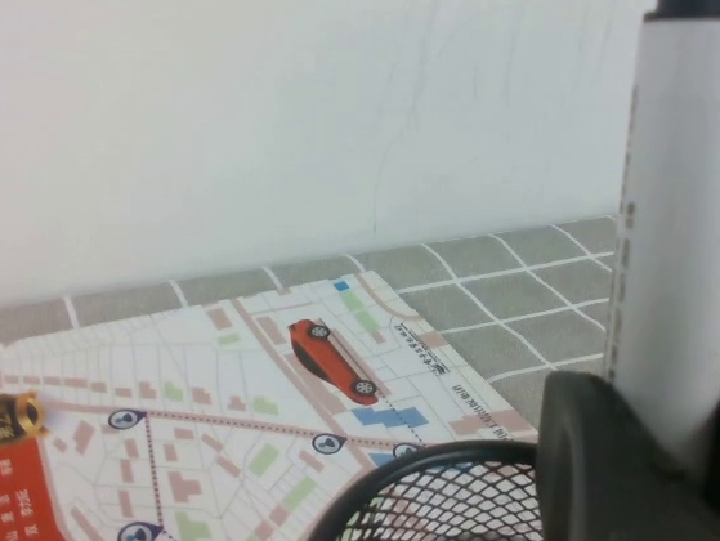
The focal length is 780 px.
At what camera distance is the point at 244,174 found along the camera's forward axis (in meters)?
0.37

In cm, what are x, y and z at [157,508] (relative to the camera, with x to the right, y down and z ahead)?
(-6.6, 7.8, 25.7)

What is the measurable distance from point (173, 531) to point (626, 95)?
1.166ft

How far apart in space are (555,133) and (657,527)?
1.335 ft

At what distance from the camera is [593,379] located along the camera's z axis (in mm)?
111

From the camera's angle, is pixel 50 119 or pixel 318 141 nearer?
pixel 50 119

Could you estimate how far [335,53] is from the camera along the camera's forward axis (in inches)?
14.28

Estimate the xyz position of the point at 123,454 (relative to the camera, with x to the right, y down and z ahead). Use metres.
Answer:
(-0.084, 0.065, 0.278)

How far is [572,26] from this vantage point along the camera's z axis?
0.42 m

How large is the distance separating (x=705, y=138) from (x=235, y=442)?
8.98 inches

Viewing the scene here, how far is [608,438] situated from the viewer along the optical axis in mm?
91

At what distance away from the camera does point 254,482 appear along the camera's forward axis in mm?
275

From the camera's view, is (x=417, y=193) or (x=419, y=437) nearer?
(x=419, y=437)

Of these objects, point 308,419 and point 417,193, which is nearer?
point 308,419

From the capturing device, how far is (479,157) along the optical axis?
438 millimetres

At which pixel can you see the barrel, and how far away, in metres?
[691,218], 0.101 metres

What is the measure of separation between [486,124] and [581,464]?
0.36 meters

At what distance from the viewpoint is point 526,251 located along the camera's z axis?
0.47 meters
